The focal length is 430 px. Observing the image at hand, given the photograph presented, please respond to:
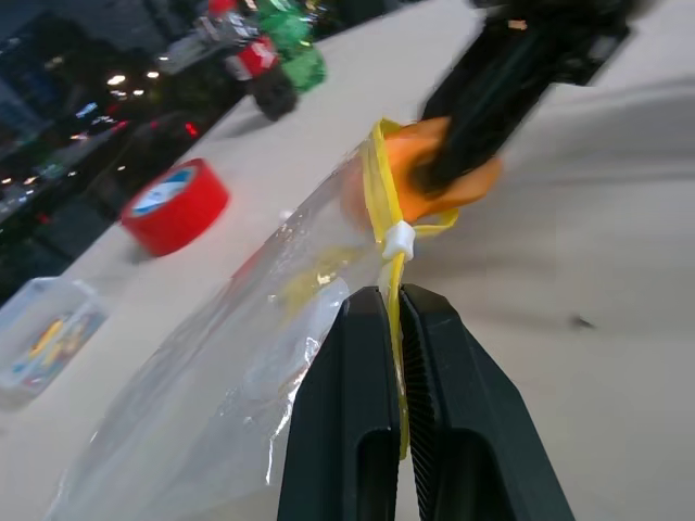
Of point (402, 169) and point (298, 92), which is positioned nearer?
point (402, 169)

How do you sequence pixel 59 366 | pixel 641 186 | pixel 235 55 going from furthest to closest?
pixel 235 55 > pixel 59 366 > pixel 641 186

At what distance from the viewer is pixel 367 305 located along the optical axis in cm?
8.2

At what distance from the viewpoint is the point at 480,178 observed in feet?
0.552

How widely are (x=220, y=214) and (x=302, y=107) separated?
0.201m

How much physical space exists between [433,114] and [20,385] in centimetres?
37.9

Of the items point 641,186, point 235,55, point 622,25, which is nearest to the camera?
point 622,25

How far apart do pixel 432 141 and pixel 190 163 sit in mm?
371

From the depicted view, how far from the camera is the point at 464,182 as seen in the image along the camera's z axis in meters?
0.164

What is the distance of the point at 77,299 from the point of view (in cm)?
40.0

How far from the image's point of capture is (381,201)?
5.23 inches

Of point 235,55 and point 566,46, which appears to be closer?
point 566,46

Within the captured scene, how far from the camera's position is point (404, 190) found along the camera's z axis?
0.512 ft

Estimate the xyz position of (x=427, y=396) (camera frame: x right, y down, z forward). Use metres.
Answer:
(0.012, 0.019, 0.065)

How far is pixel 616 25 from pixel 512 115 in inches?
1.66

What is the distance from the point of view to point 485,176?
17.0 centimetres

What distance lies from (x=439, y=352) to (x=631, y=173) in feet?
0.665

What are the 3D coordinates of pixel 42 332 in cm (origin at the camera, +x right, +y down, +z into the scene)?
(-29.4, 6.1, 41.4)

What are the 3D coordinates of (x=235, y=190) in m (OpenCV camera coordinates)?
(-0.122, -0.085, 0.468)

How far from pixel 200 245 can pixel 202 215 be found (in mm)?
32

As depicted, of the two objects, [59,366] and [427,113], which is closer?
[427,113]

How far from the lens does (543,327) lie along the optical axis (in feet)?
0.586

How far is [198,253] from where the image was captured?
0.403 m
